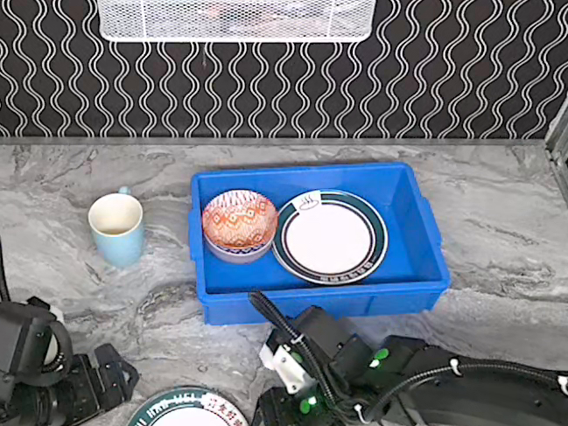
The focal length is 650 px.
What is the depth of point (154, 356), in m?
0.957
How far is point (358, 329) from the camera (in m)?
0.979
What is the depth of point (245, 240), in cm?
103.2
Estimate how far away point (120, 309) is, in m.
1.007
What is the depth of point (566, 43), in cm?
110.0
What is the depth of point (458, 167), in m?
1.200
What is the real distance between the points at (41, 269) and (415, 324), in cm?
59.0
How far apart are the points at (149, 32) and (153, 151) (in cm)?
32.2
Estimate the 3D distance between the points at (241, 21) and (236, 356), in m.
0.480
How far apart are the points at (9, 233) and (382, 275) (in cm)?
62.8
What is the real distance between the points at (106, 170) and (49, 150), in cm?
11.8
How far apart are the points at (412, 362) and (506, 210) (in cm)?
62.0
